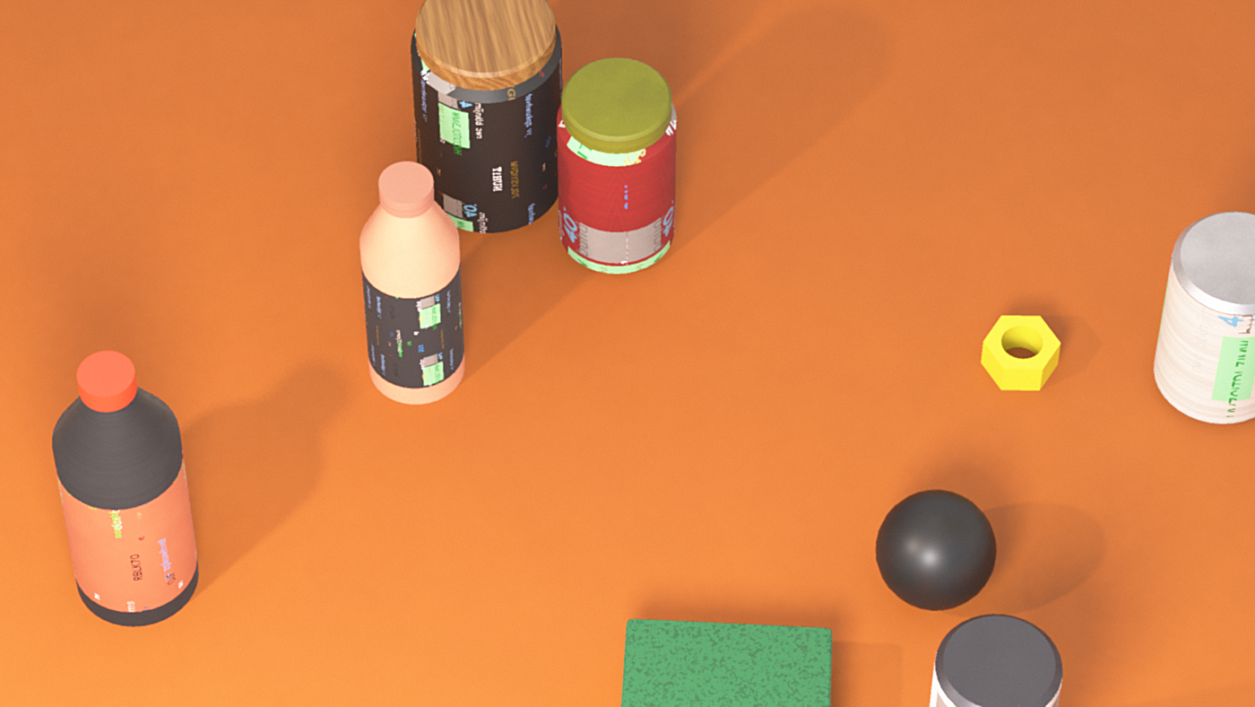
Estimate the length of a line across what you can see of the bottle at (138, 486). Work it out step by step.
Actual size ≈ 6.7 cm
Endpoints: (61, 498), (185, 479)
Size in pixels = sqrt((185 - 61)^2 + (498 - 479)^2) = 125 px
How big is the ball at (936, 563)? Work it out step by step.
Actual size ≈ 6.6 cm
Endpoints: (936, 490), (936, 610)
Size in pixels = 610 - 490 = 120 px
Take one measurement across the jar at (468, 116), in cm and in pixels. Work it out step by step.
Actual size ≈ 8.3 cm
Endpoints: (414, 116), (557, 116)
Size in pixels = 557 - 414 = 143 px
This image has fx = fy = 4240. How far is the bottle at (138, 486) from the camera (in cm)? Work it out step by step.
Distance = focal length * actual size / size in pixels = 4240 * 6.7 / 125 = 227.3 cm
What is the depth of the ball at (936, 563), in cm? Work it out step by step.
Distance = focal length * actual size / size in pixels = 4240 * 6.6 / 120 = 233.2 cm
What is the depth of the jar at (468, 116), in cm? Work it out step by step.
Distance = focal length * actual size / size in pixels = 4240 * 8.3 / 143 = 246.1 cm
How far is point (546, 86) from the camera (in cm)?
242.8
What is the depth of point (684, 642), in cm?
229.3
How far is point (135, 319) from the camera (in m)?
2.474
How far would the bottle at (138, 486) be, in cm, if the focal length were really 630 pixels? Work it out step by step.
Distance = focal length * actual size / size in pixels = 630 * 6.7 / 125 = 33.8 cm
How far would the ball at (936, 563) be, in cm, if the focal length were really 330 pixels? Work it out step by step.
Distance = focal length * actual size / size in pixels = 330 * 6.6 / 120 = 18.1 cm
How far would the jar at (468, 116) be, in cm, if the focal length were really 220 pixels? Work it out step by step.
Distance = focal length * actual size / size in pixels = 220 * 8.3 / 143 = 12.8 cm
